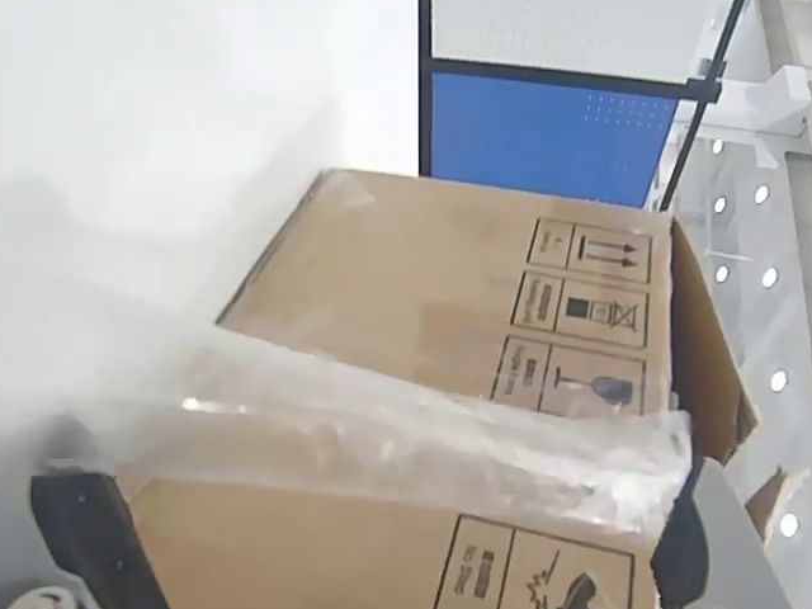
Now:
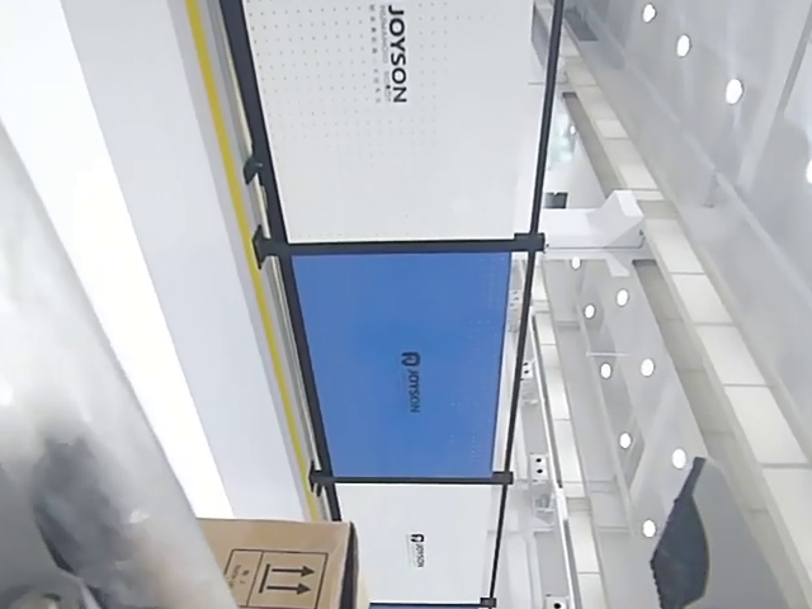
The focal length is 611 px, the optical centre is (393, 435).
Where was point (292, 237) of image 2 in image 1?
[438, 51]
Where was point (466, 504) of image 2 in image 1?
hidden
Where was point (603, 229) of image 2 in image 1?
[761, 109]
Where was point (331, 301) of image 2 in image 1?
[467, 132]
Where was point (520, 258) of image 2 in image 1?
[688, 109]
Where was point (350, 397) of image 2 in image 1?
hidden
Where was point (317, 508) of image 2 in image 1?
hidden
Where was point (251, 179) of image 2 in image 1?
out of view
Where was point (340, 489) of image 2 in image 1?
hidden
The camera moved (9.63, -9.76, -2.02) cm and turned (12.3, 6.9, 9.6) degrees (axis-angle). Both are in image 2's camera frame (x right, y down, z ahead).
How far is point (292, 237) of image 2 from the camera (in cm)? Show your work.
In image 1: (438, 51)
Lens distortion: too large to triangulate
Depth ≈ 252.4 cm
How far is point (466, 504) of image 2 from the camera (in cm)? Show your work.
In image 1: hidden, so can't triangulate
Depth ≈ 368.4 cm
